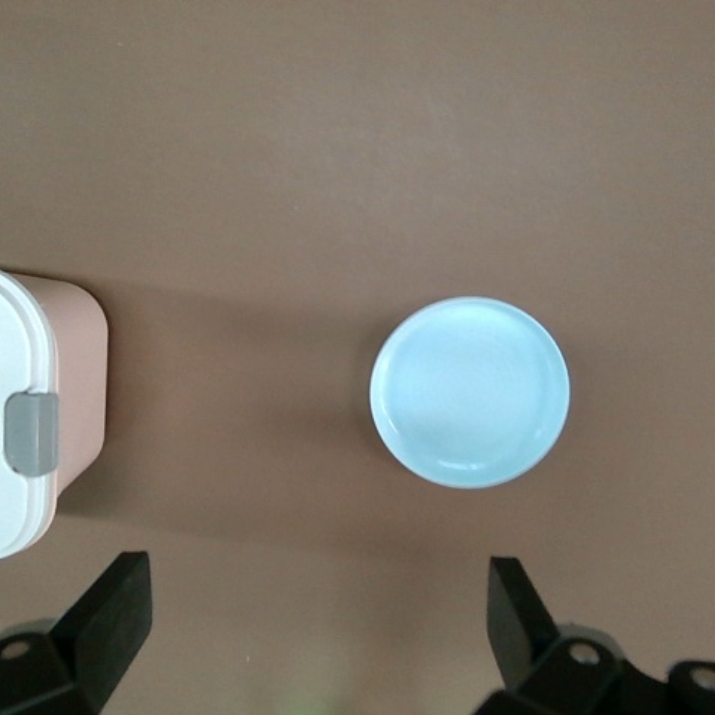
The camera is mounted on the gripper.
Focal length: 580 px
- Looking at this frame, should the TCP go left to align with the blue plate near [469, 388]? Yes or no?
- no
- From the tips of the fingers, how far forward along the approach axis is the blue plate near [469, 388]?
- 38.7 cm or so.
